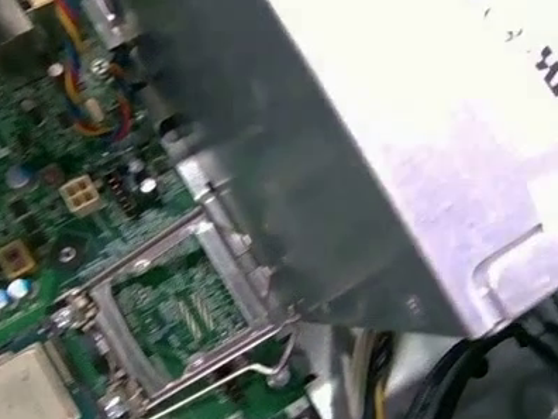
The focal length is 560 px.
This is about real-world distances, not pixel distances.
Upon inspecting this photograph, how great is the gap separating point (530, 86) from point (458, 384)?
0.170 meters

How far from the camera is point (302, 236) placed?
12.2 centimetres

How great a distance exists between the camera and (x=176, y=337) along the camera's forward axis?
198 millimetres

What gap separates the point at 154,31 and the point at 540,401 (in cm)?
20.1

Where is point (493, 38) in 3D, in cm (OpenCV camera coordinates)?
(2.8, -2.2, 7.4)

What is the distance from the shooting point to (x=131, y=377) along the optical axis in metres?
0.189

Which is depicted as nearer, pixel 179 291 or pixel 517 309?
pixel 517 309

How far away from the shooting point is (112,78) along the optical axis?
0.211 metres

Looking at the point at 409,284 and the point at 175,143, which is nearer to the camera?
the point at 409,284

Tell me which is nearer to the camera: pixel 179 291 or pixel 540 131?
pixel 540 131

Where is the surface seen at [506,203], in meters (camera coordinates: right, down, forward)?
(0.029, -0.001, 0.070)

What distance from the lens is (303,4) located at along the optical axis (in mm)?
72

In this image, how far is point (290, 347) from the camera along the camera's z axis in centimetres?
20.3

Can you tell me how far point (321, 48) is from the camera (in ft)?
0.233

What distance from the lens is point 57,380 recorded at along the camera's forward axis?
187 millimetres

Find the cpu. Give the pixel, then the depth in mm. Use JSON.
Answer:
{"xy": [19, 401], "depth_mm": 182}

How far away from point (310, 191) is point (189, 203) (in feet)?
0.382

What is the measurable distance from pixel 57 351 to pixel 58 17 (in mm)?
115
